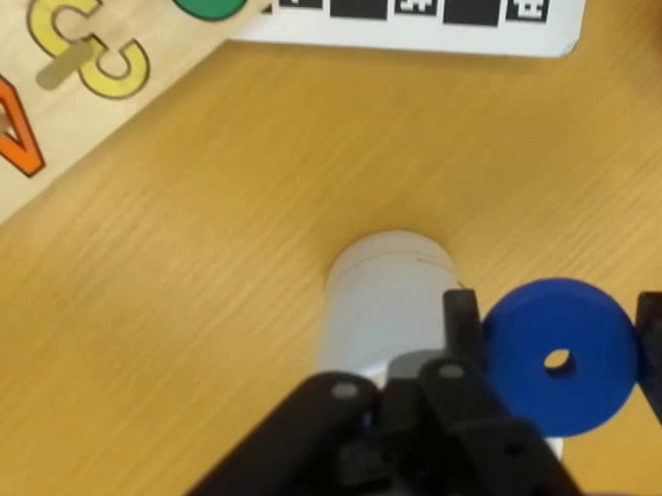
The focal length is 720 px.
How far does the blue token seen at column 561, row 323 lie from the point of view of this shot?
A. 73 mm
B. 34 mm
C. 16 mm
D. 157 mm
D
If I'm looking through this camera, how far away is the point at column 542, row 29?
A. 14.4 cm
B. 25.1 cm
B
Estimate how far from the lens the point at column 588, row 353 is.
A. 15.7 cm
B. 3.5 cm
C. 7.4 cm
A
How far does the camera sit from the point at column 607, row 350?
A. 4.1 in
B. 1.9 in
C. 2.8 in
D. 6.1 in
D
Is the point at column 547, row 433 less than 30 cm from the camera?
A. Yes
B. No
A
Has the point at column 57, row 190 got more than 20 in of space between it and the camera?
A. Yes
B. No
B
